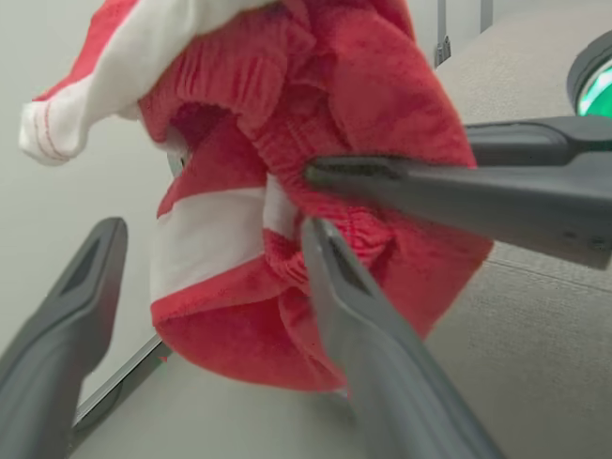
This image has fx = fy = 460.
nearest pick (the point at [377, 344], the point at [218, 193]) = The point at [377, 344]
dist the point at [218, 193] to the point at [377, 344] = 9.7 centimetres
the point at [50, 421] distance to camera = 6.3 centimetres
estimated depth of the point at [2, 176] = 48.3 centimetres
